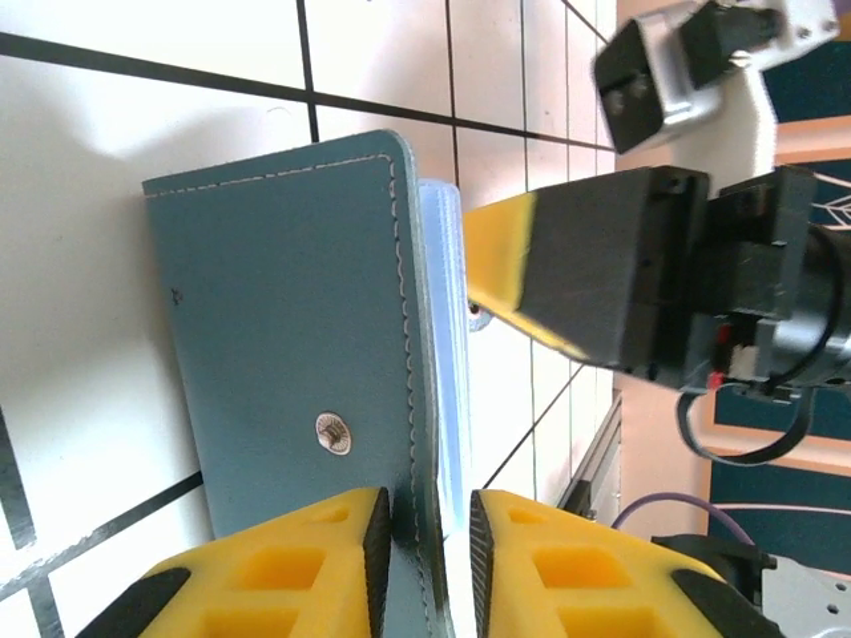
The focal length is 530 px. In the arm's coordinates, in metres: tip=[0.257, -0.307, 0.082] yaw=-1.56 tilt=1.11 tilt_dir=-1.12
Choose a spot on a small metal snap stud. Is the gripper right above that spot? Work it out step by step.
Small metal snap stud: pixel (333, 429)
Spot straight below the gripper: (409, 508)
Gap right in the picture ≈ -0.001 m
Gap up in the picture ≈ 0.013 m
Picture right, in the arm's axes = (cos(yaw), sin(yaw)) = (cos(-1.56), sin(-1.56)) = (0.011, -1.000)
Picture up, in the arm's axes = (-sin(yaw), cos(yaw)) = (1.000, 0.011)
Move = gap right × picture right + gap up × picture up = -0.001 × (0.011, -1.000) + 0.013 × (1.000, 0.011) = (0.013, 0.001) m
New position = tip + move = (0.257, -0.307) + (0.013, 0.001) = (0.270, -0.306) m
Distance to move = √(0.013² + 0.001²) = 0.013 m
Lined up (within 0.02 m)? 0.013 < 0.02, so yes
